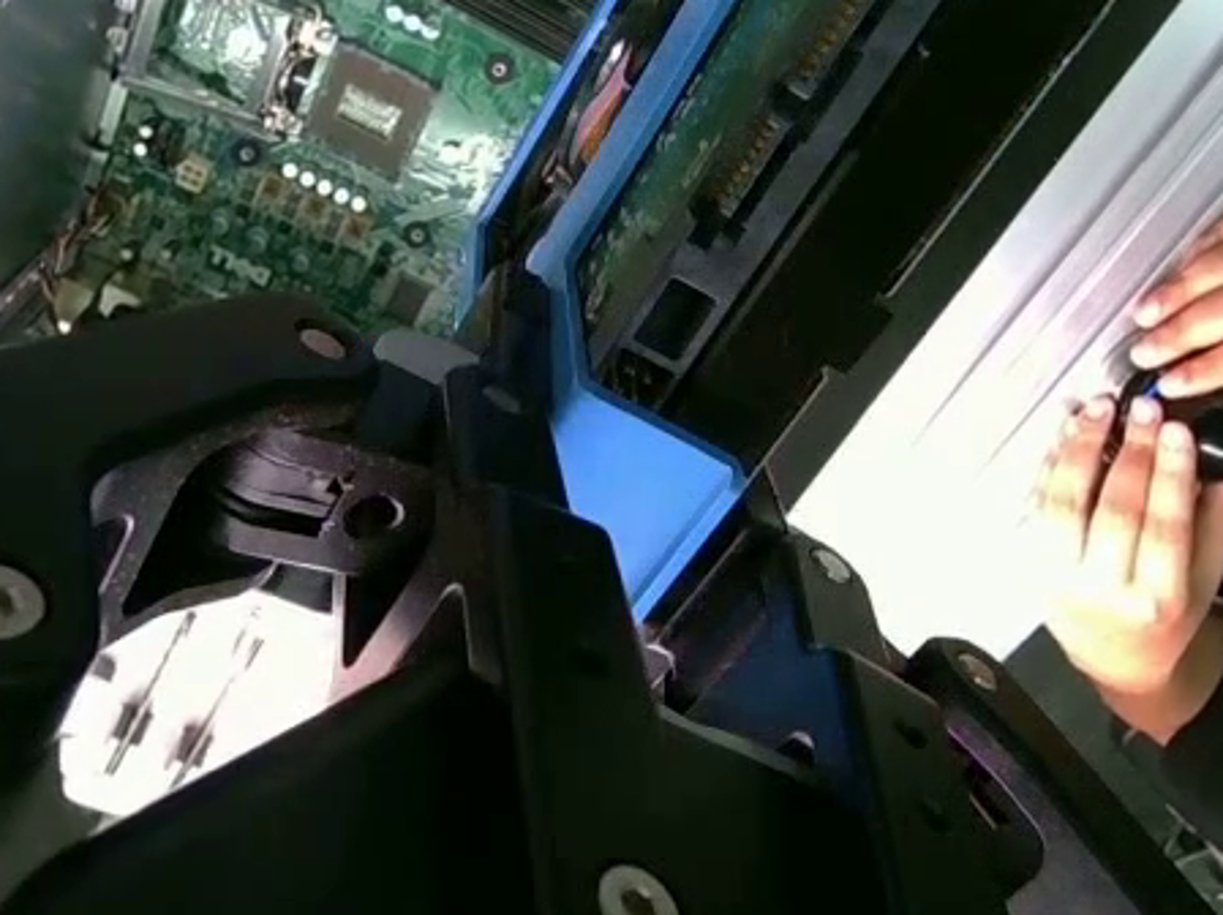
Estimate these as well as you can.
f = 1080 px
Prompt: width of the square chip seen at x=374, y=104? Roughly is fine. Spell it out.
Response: Four centimetres

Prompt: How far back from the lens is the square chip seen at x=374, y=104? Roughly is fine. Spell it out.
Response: Forty-two centimetres

